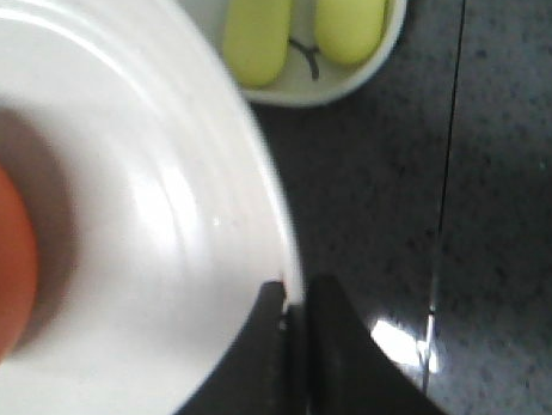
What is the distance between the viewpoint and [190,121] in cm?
12.9

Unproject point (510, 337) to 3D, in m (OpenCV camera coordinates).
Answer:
(0.074, 0.041, 0.187)

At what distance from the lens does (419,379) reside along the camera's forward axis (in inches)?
7.68

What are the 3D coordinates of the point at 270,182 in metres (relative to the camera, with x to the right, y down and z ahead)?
(-0.001, -0.005, 0.114)

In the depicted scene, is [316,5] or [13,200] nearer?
[13,200]

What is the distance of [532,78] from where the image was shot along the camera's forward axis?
181 millimetres

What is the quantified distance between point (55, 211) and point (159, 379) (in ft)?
0.16

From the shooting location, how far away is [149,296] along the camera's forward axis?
0.465 ft

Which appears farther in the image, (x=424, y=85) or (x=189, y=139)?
(x=424, y=85)

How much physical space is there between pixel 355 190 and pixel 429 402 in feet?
0.42

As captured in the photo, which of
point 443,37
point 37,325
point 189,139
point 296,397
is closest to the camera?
point 296,397

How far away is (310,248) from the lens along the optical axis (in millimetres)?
203

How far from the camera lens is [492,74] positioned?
18.4 cm

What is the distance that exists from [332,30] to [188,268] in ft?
0.31

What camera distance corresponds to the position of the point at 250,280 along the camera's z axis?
0.423ft

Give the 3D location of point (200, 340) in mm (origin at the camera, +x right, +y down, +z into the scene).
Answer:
(-17, 30, 138)

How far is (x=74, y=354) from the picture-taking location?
5.88 inches

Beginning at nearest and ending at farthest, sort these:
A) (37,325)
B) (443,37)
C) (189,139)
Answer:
(189,139) → (37,325) → (443,37)

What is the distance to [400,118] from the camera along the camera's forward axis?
193 millimetres

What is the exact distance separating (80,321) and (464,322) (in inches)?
4.57

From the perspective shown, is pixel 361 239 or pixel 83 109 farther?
pixel 361 239

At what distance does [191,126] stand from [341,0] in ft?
0.28
